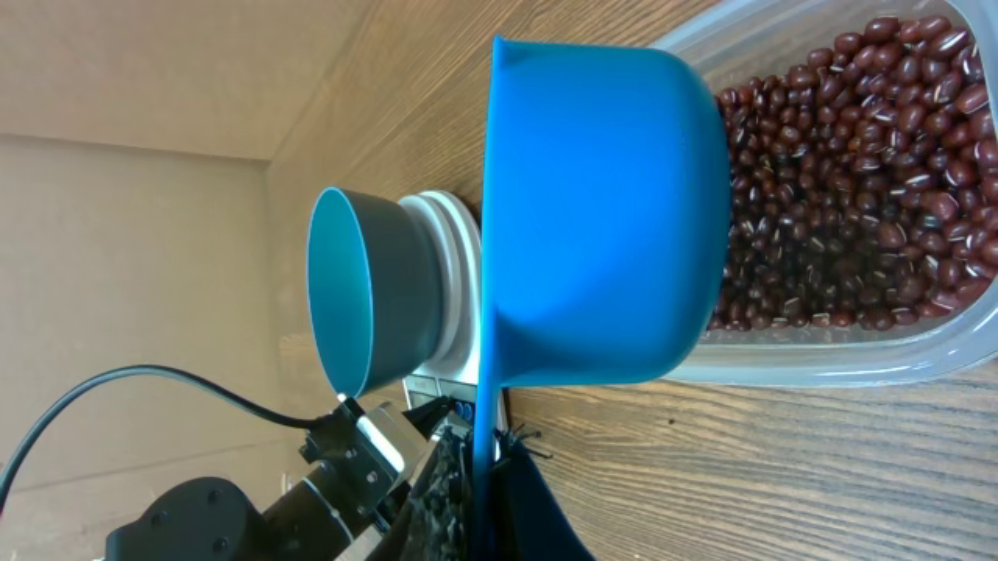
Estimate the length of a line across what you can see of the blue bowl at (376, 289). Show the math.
Physical size ~ 13.7 cm
Edges: (375, 197), (375, 388)
Size in pixels = 388 - 197 = 191 px
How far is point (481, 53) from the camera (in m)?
0.40
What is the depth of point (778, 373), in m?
0.15
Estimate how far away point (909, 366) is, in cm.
12.2
